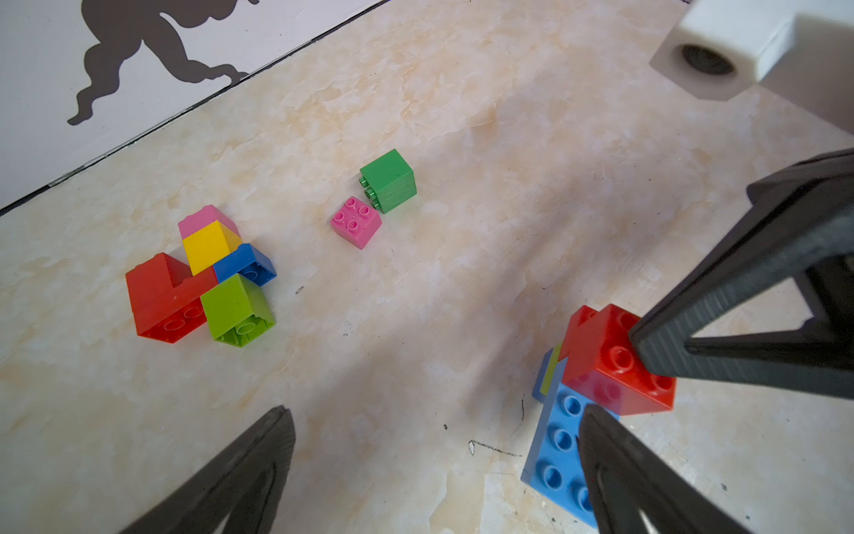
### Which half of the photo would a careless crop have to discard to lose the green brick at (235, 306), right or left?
Left

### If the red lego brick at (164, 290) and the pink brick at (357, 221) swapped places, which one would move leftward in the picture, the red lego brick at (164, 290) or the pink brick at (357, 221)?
The pink brick

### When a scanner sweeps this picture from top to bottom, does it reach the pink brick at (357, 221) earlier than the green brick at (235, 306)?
Yes

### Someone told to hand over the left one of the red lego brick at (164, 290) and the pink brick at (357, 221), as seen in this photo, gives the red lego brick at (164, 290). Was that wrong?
No

